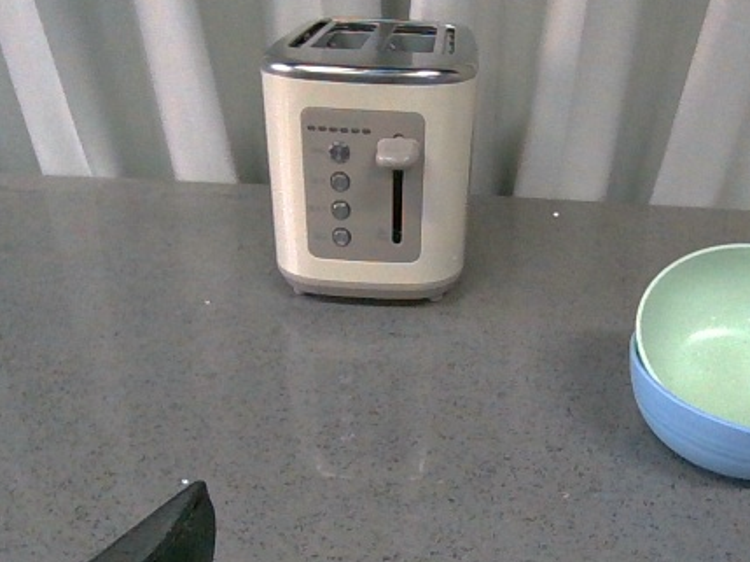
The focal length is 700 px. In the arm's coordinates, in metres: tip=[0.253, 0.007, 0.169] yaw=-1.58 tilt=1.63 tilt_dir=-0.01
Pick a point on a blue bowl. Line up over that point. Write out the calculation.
Blue bowl: pixel (715, 443)
Where the gripper would land: below the image
Offset right in the image ≈ 0.139 m
Offset up in the image ≈ 0.217 m
Image right, in the arm's axes = (cos(yaw), sin(yaw)) = (cos(-1.58), sin(-1.58)) = (-0.009, -1.000)
Image up, in the arm's axes = (-sin(yaw), cos(yaw)) = (1.000, -0.009)
Move = offset right × image right + offset up × image up = 0.139 × (-0.009, -1.000) + 0.217 × (1.000, -0.009) = (0.216, -0.141) m
Target = tip + move = (0.253, 0.007) + (0.216, -0.141) = (0.469, -0.134) m
Length of the move = √(0.216² + (-0.141)²) = 0.258 m
Already lined up (within 0.02 m)? 0.258 ≥ 0.02, so no
